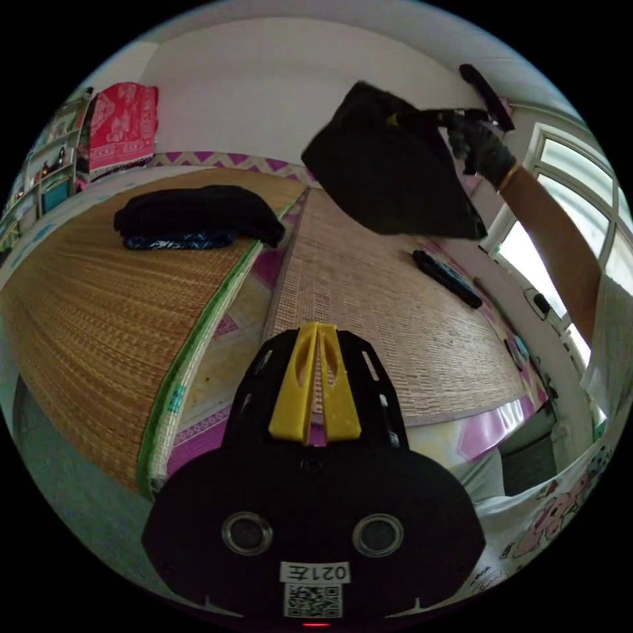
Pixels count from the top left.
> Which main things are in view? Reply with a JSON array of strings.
["woven mats", "dark folded fabric", "dark cloth being held up", "red patterned cloth", "shelves", "window", "person's arm", "gripper with yellow jaws"]
> Okay, the woven mat @ <389, 316> versus the point at <422, 399>: which one's closer to the camera?
the point at <422, 399>
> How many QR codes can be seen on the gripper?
One QR code
> How far away does the point at <233, 243> sit from the point where this was shot?
444 millimetres
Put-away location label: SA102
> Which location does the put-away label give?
The put-away label gives location SA102.
> From the camera's viewpoint, is the point at <181, 335> closer in than the point at <184, 248>? Answer yes or no.
yes
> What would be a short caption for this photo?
Handling dark clothing above woven mats
> What's the depth to the point at <213, 199>?
388 millimetres
